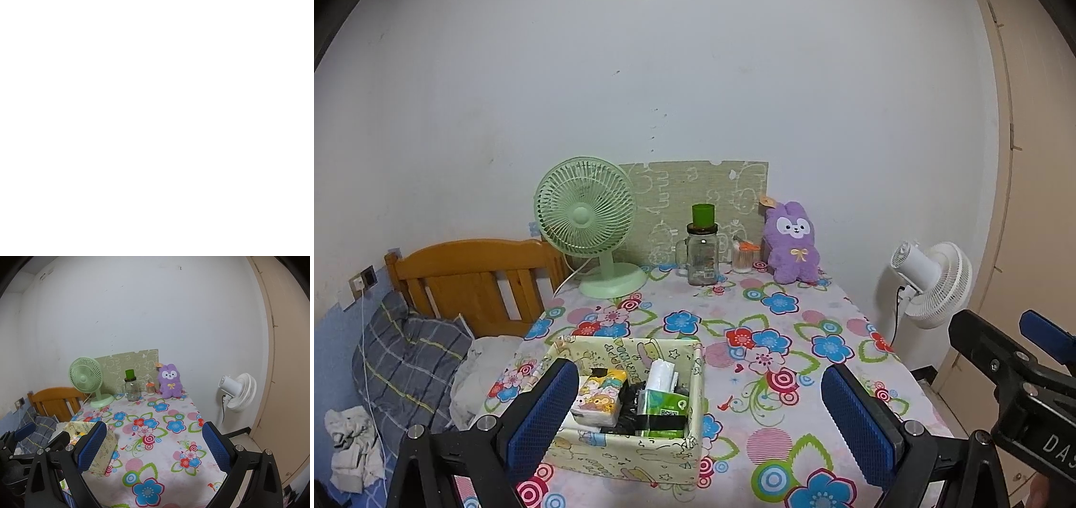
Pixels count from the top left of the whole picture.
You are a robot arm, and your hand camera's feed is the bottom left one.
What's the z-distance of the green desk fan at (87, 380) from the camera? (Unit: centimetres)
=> Its depth is about 57.3 centimetres.
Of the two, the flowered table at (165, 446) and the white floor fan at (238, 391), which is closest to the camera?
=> That's the flowered table.
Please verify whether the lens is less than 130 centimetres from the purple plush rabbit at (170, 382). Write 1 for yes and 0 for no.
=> 1
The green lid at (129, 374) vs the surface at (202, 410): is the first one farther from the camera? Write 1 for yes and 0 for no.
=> 0
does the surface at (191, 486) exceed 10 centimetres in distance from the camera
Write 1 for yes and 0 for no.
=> 1
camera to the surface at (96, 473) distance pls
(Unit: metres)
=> The camera is 0.275 metres from the surface at (96, 473).
